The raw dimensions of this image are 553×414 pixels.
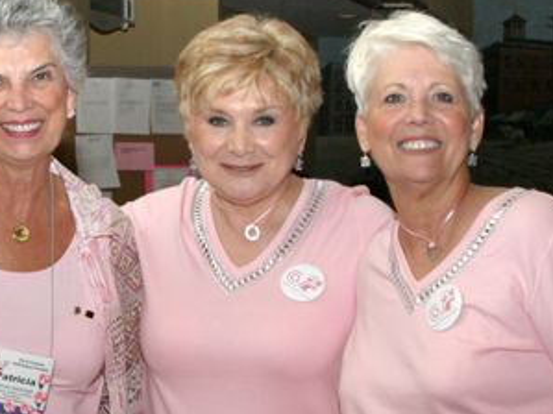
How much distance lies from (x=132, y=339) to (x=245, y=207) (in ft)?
1.01

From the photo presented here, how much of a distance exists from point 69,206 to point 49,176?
7cm

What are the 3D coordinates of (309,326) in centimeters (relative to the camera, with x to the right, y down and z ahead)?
(5, 20, 274)

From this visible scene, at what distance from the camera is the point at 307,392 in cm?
273

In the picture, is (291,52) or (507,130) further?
(507,130)

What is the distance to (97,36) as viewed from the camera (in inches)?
491

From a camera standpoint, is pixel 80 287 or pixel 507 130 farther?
pixel 507 130

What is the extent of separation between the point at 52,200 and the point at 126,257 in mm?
182

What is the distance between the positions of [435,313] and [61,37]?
0.85 m

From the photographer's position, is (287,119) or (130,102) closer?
(287,119)

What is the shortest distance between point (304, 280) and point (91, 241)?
401 millimetres

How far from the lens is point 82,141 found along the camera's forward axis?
8.13 m

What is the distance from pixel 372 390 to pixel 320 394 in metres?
0.17

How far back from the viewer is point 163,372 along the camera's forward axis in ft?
9.15

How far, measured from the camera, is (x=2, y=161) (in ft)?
9.47

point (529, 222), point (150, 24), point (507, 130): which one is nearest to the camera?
point (529, 222)

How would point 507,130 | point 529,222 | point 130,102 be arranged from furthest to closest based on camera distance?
1. point 507,130
2. point 130,102
3. point 529,222

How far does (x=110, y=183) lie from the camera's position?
7982 millimetres

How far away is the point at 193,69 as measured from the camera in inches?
113

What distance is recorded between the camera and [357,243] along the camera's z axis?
2.82 meters

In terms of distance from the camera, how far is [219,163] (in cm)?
285

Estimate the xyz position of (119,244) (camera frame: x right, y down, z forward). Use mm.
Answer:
(-281, 68, 2912)

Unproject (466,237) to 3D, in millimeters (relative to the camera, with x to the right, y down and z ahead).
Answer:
(296, 48, 2593)
